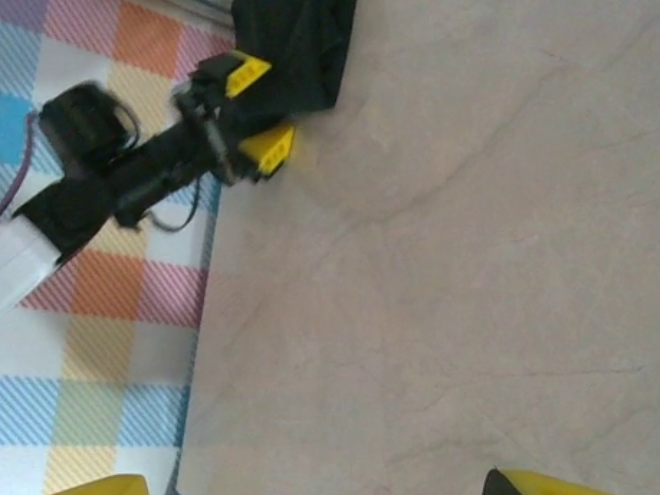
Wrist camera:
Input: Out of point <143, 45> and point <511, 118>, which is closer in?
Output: point <511, 118>
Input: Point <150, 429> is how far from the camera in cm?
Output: about 77.5 centimeters
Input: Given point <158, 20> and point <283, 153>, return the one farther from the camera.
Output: point <158, 20>
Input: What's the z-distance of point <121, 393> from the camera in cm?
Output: about 75.6 centimeters
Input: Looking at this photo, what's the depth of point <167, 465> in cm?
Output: about 78.6 centimeters
